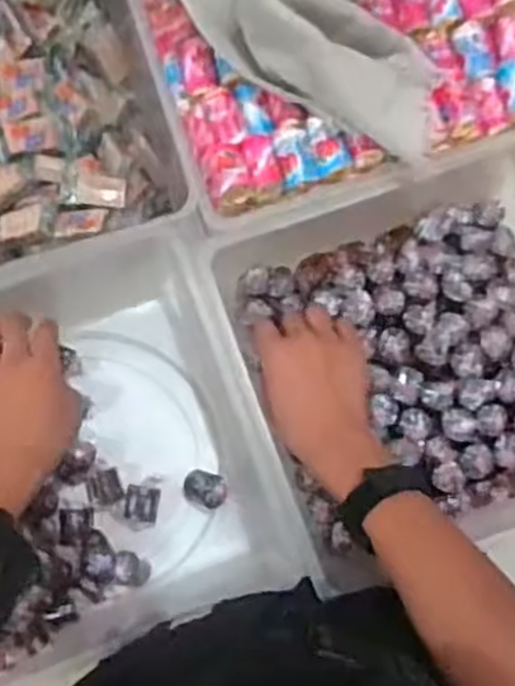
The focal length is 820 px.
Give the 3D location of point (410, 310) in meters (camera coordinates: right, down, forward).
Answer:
(0.127, -0.027, 0.675)

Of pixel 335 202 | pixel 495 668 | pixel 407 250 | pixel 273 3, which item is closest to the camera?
pixel 495 668

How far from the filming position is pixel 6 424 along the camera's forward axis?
1.893ft

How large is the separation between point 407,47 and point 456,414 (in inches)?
11.19

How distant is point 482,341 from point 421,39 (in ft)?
0.782

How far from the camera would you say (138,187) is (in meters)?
0.685

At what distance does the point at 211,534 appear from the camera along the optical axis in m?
0.714

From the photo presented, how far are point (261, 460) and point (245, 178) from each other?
0.209 m

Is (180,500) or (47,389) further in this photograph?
(180,500)

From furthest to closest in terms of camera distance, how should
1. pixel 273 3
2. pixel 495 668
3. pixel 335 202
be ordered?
pixel 335 202 → pixel 273 3 → pixel 495 668

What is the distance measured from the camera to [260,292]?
26.78 inches

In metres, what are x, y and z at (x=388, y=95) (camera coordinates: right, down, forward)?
(0.089, -0.167, 0.562)

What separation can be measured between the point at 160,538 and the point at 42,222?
0.286 m

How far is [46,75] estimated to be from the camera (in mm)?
703

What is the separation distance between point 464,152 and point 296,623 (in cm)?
36.8

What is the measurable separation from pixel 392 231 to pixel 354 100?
0.158 meters

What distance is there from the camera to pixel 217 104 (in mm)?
624

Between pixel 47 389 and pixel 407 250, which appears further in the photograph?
pixel 407 250

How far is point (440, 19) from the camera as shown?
24.83 inches

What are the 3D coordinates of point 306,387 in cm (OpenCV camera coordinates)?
(3.5, 3.2, 57.5)

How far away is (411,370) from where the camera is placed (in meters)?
0.671

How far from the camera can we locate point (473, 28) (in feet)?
2.053

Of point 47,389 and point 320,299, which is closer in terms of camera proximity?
point 47,389
